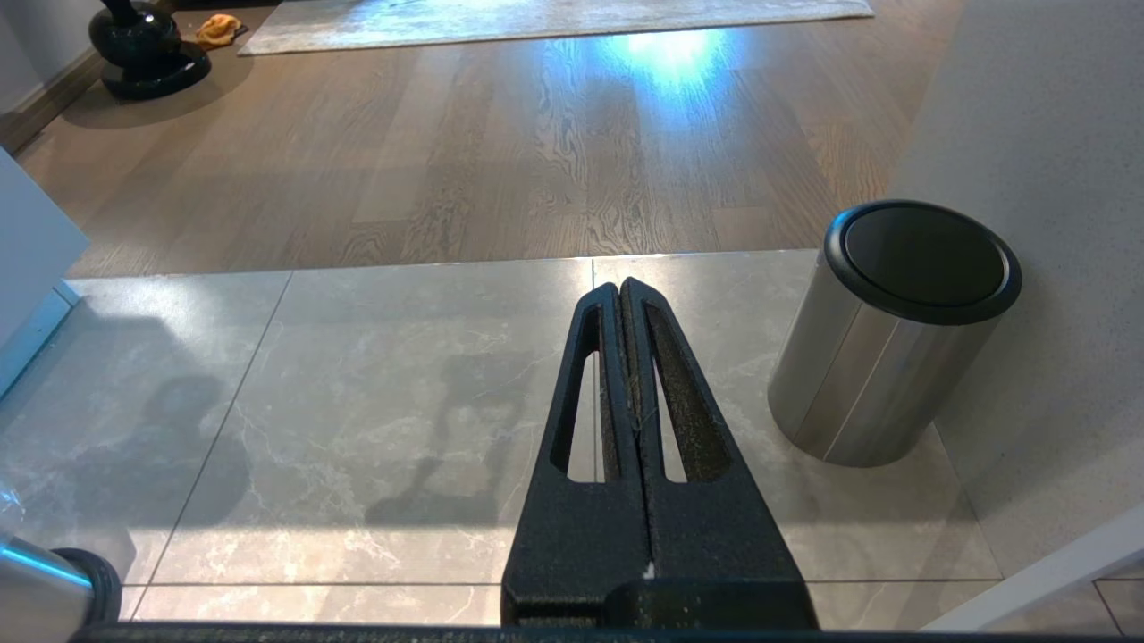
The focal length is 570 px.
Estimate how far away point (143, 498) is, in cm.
77.1
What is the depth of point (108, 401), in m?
0.875
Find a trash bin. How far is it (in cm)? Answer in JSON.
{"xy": [915, 279], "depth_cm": 57.2}
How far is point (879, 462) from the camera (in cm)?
74.0
